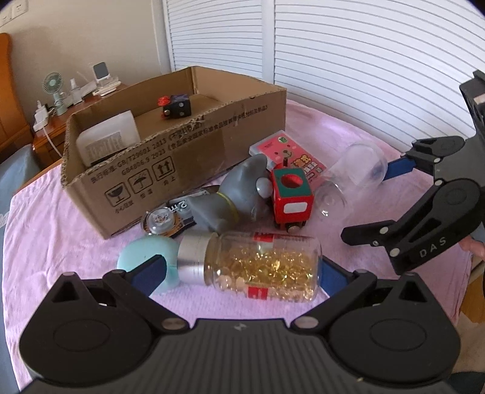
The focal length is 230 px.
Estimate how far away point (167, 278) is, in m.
0.153
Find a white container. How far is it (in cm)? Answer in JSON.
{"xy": [112, 136], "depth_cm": 23.6}
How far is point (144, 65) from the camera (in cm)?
100.3
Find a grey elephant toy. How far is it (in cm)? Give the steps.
Position in the image: (245, 190)
Opposite edges: (197, 223), (268, 179)
Span in the image = √((268 − 197)² + (223 − 179)²) = 84 px
Actual span ≈ 6.4 cm
Depth = focal length × actual span / span in the image = 230 × 6.4 / 84 = 17.5 cm
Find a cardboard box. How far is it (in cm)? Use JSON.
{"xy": [236, 110], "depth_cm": 20.8}
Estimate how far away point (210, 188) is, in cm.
22.0
